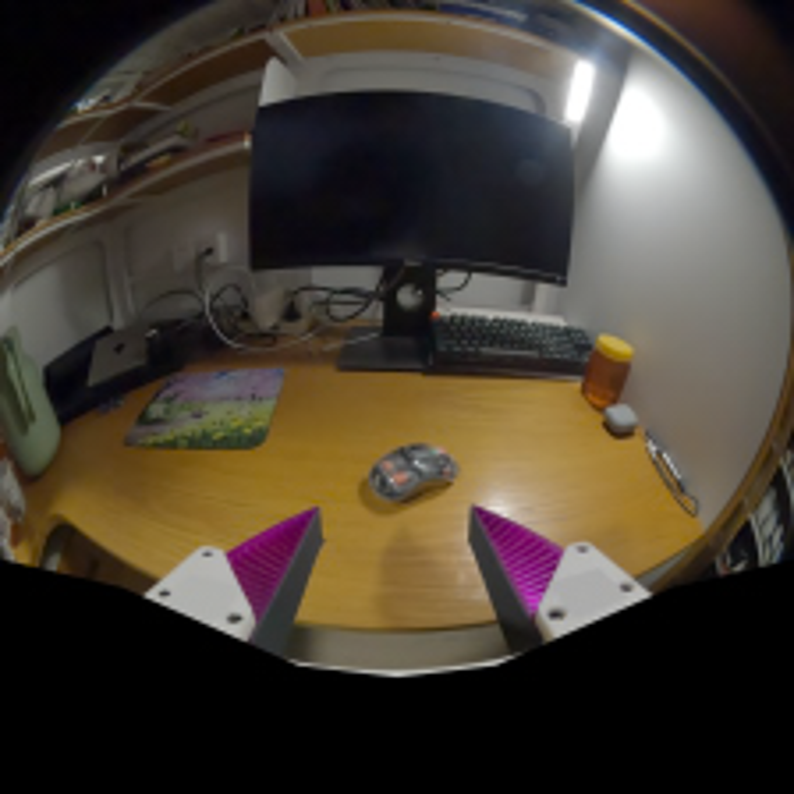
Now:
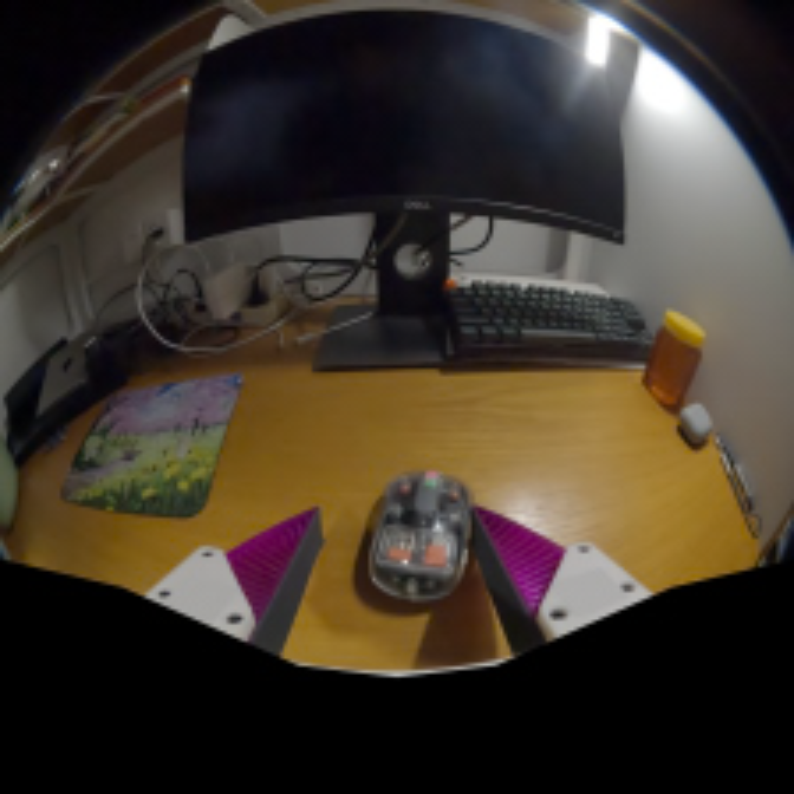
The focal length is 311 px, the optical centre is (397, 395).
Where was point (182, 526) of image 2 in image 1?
[247, 453]
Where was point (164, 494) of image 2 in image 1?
[232, 436]
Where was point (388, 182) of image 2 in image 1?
[394, 246]
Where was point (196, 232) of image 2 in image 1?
[260, 263]
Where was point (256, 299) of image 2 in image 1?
[292, 316]
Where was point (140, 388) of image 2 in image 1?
[197, 372]
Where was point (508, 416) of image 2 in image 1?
[463, 403]
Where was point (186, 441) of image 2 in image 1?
[246, 406]
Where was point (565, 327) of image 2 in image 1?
[515, 348]
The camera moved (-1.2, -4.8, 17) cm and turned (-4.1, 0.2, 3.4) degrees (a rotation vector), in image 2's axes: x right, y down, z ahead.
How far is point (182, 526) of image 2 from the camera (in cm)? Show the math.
In image 1: (247, 453)
Lens distortion: too large to triangulate
Depth ~ 18.9 cm
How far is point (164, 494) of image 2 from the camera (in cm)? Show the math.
In image 1: (232, 436)
Lens distortion: too large to triangulate
Depth ~ 20.9 cm
